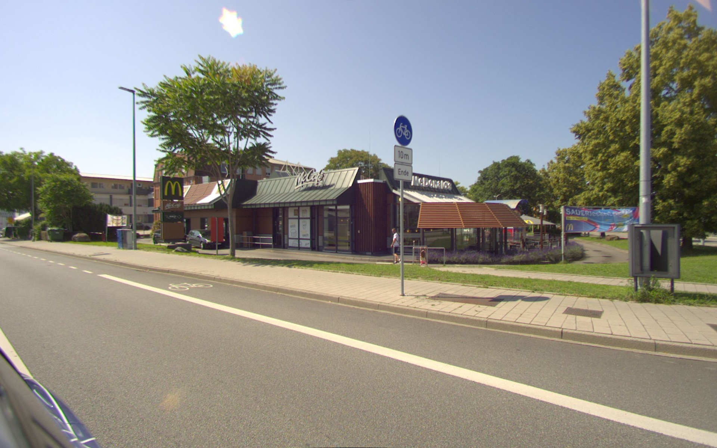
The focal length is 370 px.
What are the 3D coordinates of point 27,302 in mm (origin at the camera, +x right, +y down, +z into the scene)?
(-6575, 1559, 7525)

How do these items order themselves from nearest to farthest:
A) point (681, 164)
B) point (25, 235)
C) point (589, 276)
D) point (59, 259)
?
point (589, 276)
point (681, 164)
point (59, 259)
point (25, 235)

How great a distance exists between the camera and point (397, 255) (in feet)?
61.7

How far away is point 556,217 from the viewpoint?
166 ft

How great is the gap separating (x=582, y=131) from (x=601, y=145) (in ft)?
4.78

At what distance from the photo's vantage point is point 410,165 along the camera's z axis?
747 cm

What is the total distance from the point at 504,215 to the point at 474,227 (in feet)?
9.78

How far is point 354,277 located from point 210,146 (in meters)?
12.5

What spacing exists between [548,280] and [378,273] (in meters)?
4.20

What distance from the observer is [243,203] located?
29.2 m

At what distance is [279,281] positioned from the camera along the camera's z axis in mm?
9494

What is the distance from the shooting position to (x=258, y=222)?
101 ft

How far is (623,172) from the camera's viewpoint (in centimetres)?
2079

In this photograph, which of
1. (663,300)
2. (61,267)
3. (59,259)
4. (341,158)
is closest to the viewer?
(663,300)

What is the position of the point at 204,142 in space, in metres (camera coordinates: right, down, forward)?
(-6.11, -3.20, 15.28)

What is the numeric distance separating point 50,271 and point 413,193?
18.6 meters

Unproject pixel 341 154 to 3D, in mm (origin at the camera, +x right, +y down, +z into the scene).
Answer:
(-1979, -11489, 64728)

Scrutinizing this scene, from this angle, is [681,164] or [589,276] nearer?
[589,276]

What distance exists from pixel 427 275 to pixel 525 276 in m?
2.77

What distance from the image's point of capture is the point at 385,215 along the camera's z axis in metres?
23.4

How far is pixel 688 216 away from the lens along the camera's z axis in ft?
57.9

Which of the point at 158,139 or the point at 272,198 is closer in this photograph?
the point at 158,139

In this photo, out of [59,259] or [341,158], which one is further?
[341,158]
